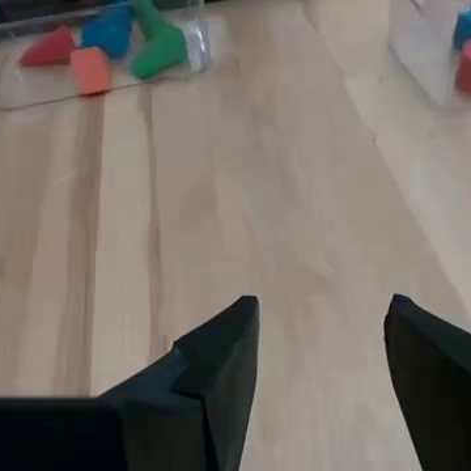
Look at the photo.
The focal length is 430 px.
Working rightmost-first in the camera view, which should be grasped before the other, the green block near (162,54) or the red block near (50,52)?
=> The green block
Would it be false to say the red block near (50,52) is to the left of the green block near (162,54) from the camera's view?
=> No
